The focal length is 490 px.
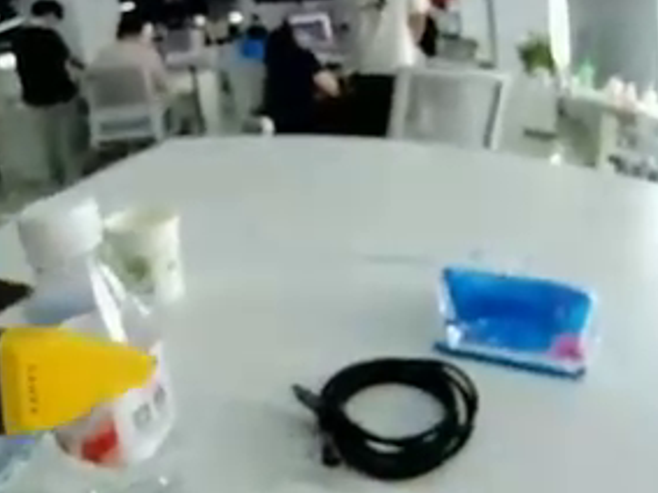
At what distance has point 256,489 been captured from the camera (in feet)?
0.800

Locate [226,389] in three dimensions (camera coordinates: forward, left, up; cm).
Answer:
(32.3, 6.9, -9.8)

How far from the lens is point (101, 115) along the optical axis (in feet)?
9.243

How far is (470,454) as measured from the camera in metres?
0.273

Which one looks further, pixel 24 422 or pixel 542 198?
pixel 542 198

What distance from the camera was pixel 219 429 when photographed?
0.942 feet

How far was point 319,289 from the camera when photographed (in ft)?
1.488

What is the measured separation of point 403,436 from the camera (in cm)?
28.6

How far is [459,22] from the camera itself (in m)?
5.074

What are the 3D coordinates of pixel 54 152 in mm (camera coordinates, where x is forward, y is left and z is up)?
(3328, 2025, 804)

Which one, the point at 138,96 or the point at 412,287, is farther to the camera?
the point at 138,96

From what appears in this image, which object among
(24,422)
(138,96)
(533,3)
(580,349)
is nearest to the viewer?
(24,422)

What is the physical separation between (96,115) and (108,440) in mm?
3111

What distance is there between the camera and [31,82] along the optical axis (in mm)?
2988

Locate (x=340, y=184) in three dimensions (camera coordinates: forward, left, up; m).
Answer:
(0.756, -0.020, 0.094)

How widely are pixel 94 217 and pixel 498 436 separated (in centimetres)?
26.5

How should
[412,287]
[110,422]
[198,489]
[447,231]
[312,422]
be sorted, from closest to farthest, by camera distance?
[110,422] < [198,489] < [312,422] < [412,287] < [447,231]

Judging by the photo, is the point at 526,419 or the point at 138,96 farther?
the point at 138,96

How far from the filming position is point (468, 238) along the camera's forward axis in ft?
1.882

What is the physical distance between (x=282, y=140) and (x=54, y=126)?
290.4cm

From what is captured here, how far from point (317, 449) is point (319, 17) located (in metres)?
3.171

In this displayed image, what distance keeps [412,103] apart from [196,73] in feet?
7.666

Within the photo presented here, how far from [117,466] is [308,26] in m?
3.249
